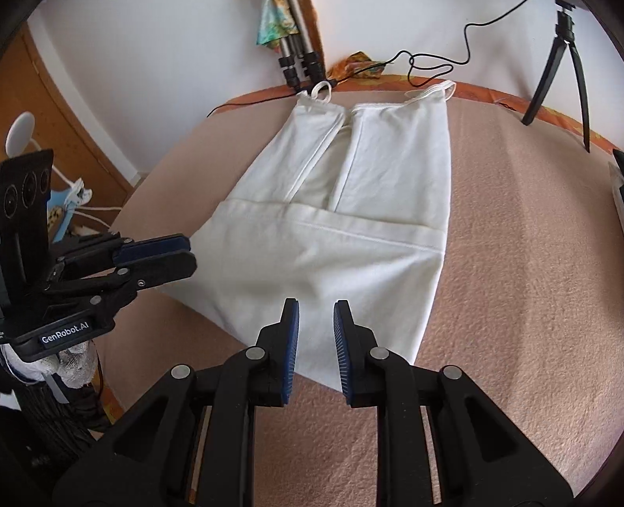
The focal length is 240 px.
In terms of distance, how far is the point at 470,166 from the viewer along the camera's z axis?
0.184 metres

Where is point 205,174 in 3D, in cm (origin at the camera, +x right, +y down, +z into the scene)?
(-15.0, -11.1, 30.7)

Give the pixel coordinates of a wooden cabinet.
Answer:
[55, 95]

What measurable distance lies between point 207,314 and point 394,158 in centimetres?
21.1

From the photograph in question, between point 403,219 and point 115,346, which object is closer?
point 403,219

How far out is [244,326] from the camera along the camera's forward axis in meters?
0.160

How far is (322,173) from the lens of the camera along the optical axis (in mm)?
220

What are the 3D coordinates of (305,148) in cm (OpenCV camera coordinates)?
(-0.7, -11.3, 24.6)

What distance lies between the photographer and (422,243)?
0.507ft

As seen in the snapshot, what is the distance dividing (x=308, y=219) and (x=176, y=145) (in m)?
0.447

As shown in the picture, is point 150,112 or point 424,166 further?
point 150,112

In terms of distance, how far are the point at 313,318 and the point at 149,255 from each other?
0.123 metres

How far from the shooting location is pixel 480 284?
0.134 meters

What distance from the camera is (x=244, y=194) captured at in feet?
0.783

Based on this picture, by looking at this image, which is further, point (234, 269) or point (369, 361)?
point (234, 269)

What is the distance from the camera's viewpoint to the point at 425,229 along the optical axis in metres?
0.158

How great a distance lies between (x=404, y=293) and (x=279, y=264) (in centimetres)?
9.1

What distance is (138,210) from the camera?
33.8cm
